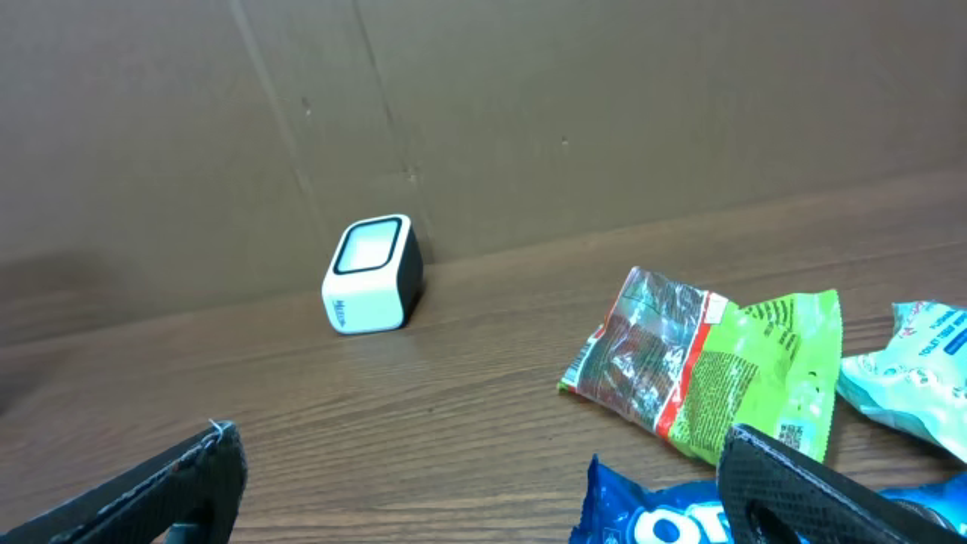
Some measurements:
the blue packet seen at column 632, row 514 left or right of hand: Right.
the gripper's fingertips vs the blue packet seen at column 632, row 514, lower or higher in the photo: Higher.
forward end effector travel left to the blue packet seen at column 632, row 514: 3.5 in.
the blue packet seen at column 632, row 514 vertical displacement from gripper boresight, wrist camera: 5.0 in down.
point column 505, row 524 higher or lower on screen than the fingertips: Lower.
